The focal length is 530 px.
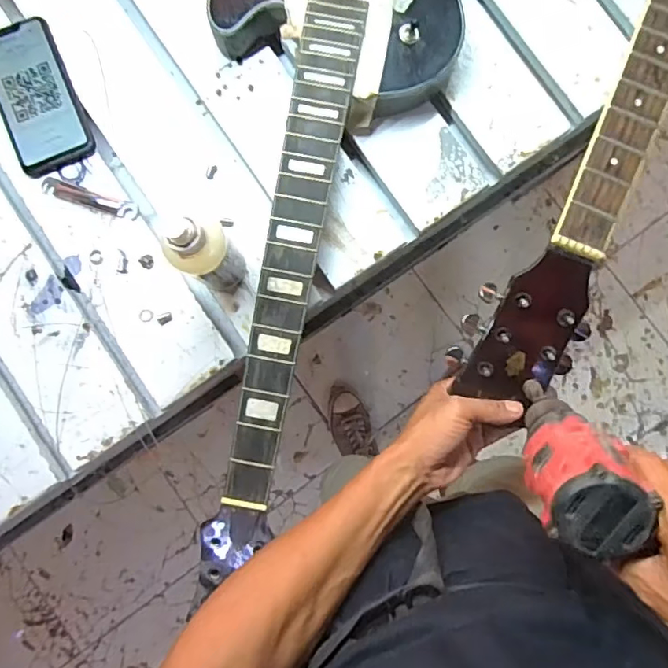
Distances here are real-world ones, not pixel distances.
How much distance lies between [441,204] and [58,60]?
0.414m

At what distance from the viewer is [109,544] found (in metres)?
1.280

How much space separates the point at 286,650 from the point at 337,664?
3.8 cm

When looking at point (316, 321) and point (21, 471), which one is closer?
point (21, 471)

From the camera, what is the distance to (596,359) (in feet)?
4.328

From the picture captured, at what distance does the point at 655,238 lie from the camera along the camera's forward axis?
1.316m

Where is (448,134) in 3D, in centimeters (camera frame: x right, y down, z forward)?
(11.6, -20.4, 53.0)

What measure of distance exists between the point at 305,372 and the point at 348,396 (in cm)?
11.9

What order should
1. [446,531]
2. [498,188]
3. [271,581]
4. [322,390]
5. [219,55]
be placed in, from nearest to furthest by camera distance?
[271,581] < [446,531] < [219,55] < [498,188] < [322,390]

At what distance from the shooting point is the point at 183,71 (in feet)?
1.733

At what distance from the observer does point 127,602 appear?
50.27 inches

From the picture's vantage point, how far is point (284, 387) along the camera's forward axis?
1.607 feet

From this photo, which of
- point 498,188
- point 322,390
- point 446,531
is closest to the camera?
point 446,531

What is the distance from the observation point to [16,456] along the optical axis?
1.673ft

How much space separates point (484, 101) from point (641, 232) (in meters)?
0.996

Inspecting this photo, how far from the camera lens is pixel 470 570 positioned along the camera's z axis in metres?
0.420

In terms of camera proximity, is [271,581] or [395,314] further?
[395,314]

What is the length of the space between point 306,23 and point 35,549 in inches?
51.63

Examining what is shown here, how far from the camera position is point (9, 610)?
1.272 meters

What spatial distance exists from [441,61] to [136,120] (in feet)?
1.009

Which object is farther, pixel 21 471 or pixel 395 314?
pixel 395 314

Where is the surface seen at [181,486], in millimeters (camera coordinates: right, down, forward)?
(-366, 362, 1282)

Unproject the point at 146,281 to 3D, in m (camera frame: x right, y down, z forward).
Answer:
(-0.186, -0.053, 0.517)
